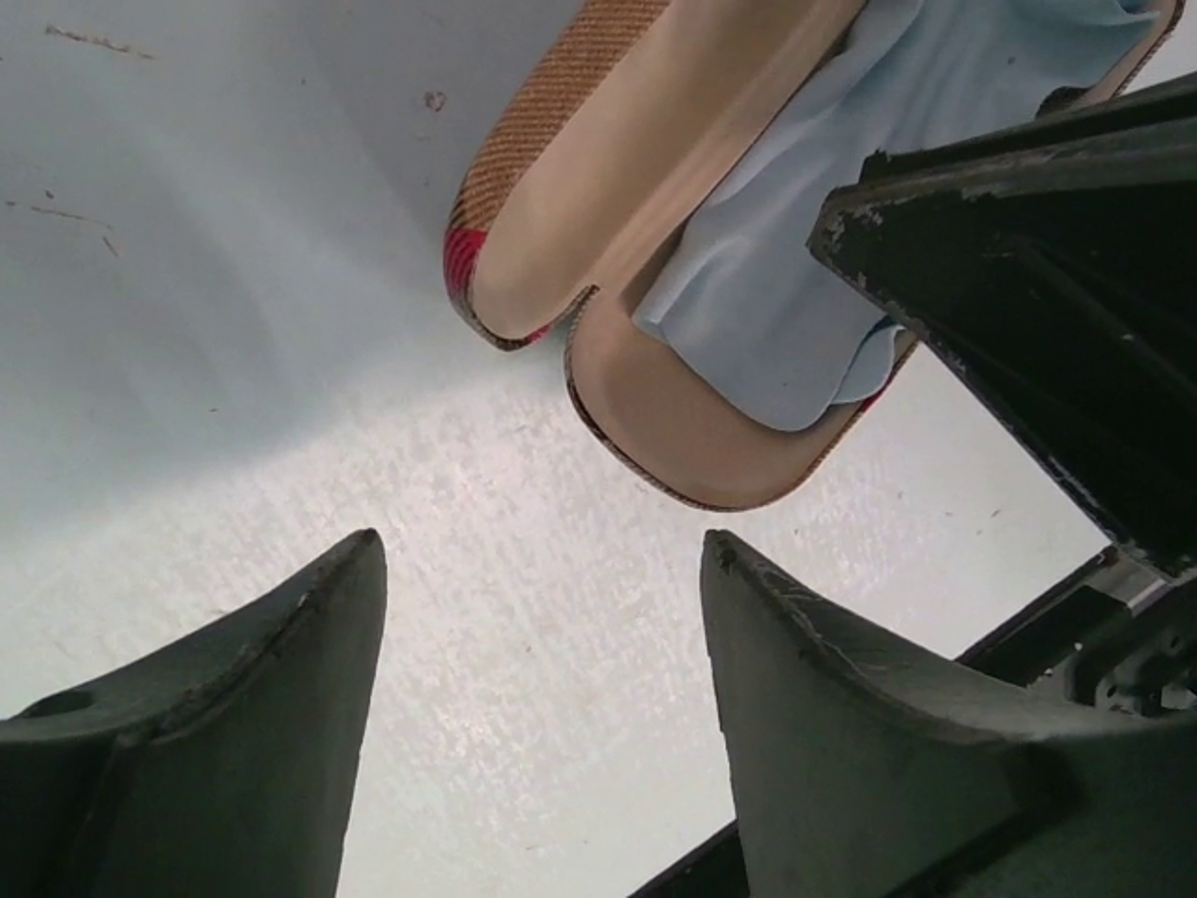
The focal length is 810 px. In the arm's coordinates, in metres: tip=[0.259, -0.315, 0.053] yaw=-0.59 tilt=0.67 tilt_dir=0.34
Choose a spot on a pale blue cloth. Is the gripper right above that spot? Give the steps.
Pale blue cloth: pixel (951, 66)
Spot straight below the gripper: (462, 467)
Gap right in the image ≈ 0.112 m
Gap up in the image ≈ 0.087 m
Image right, in the arm's axes = (cos(yaw), sin(yaw)) = (cos(-0.59), sin(-0.59)) = (0.831, -0.556)
Image up, in the arm's axes = (-sin(yaw), cos(yaw)) = (0.556, 0.831)
Move = gap right × image right + gap up × image up = 0.112 × (0.831, -0.556) + 0.087 × (0.556, 0.831) = (0.141, 0.010) m
Goal = tip + move = (0.259, -0.315) + (0.141, 0.010) = (0.400, -0.305) m
Distance to move = √(0.141² + 0.010²) = 0.141 m
Lined up (within 0.02 m)? 0.141 ≥ 0.02, so no
